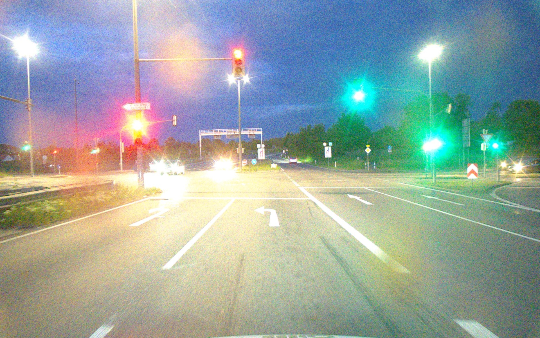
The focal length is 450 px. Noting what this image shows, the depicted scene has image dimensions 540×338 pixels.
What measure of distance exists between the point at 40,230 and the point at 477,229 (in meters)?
10.3

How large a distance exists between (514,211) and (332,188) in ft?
41.3

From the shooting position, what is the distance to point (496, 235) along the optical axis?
9977mm

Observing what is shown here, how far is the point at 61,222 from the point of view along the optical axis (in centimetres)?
1175

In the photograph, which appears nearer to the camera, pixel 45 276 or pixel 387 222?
pixel 45 276

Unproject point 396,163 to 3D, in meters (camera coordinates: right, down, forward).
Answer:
(16.98, -0.41, 62.98)

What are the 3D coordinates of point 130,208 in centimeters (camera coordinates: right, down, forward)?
(-487, 138, 1540)

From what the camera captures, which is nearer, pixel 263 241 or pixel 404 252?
pixel 404 252

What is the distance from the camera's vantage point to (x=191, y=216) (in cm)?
1324

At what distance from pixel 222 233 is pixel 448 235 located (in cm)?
492

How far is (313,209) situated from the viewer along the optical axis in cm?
1524

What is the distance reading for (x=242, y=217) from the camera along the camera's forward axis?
12966mm

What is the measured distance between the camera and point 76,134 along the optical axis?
64920 mm

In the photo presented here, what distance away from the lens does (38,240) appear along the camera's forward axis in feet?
29.7

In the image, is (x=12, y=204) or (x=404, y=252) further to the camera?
(x=12, y=204)

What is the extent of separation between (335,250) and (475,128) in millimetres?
66383

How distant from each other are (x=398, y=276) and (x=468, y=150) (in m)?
66.7

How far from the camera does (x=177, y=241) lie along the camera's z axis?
29.6 ft

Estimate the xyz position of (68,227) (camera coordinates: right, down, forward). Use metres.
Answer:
(-4.91, 1.40, 10.84)

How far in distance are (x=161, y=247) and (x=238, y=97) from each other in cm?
4965

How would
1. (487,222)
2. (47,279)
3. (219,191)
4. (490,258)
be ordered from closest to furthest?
(47,279) < (490,258) < (487,222) < (219,191)

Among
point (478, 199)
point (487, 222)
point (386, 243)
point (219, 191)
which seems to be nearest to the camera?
point (386, 243)

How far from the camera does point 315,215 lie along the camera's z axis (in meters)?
13.5
